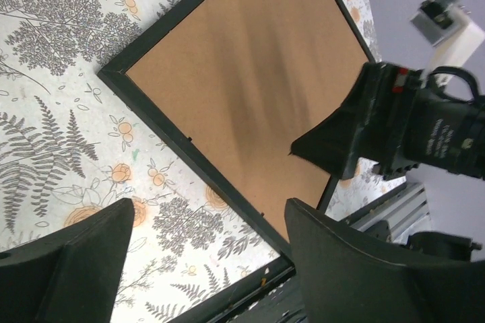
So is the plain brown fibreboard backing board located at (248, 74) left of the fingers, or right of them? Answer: Confirmed: right.
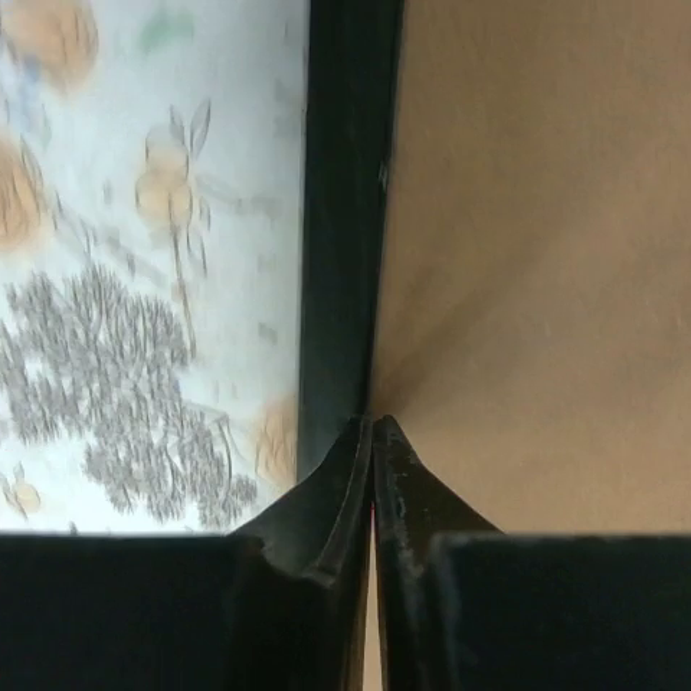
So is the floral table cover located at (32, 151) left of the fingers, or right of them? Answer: Confirmed: left.
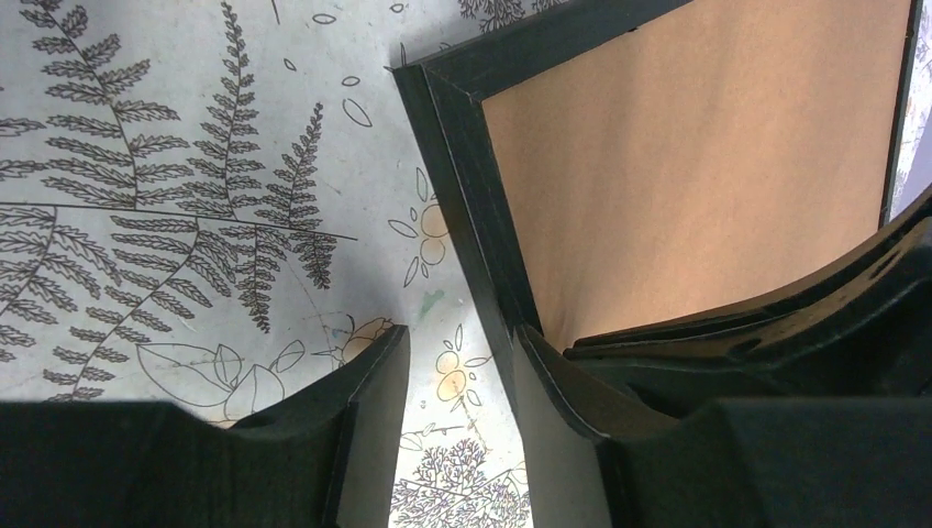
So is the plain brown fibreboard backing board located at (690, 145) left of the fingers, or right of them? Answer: Confirmed: right.
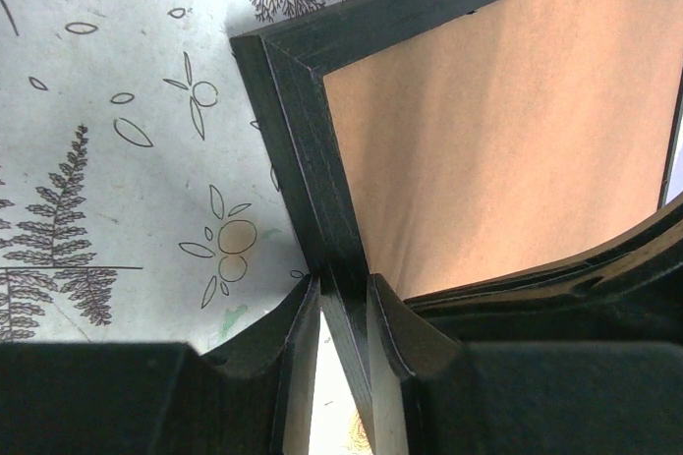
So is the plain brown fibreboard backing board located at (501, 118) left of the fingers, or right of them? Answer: Confirmed: right.
